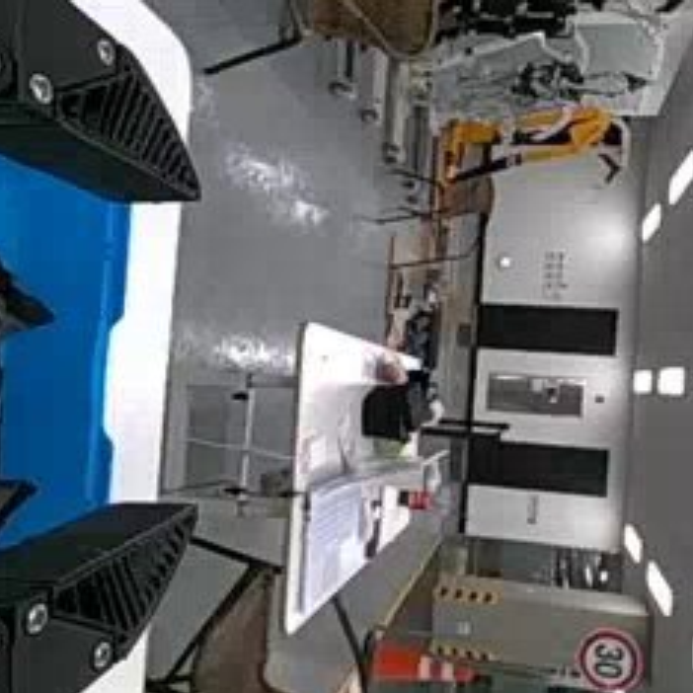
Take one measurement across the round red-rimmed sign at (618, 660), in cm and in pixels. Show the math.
Physical size ≈ 45.8 cm
Edges: (578, 660), (641, 660)
Size in pixels = 641 - 578 = 63 px
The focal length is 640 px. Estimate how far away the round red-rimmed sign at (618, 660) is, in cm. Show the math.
Distance = focal length × physical size / size in pixels = 640 × 45.8 / 63 = 465.3 cm
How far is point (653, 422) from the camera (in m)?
7.822
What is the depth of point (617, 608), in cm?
746.4
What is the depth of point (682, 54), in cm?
723.8
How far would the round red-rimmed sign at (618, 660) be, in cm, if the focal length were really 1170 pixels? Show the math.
Distance = focal length × physical size / size in pixels = 1170 × 45.8 / 63 = 850.6 cm
